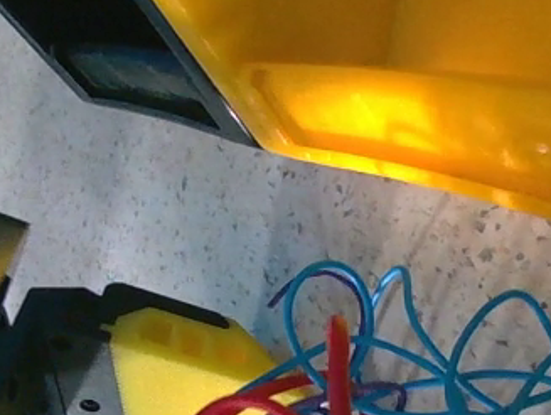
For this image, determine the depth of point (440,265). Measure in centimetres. 16.6 centimetres
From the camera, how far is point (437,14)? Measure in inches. 6.5 inches
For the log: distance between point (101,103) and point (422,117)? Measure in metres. 0.164 metres
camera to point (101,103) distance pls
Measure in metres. 0.254 metres
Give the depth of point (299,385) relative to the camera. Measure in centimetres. 18.6 centimetres
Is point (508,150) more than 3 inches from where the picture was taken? yes
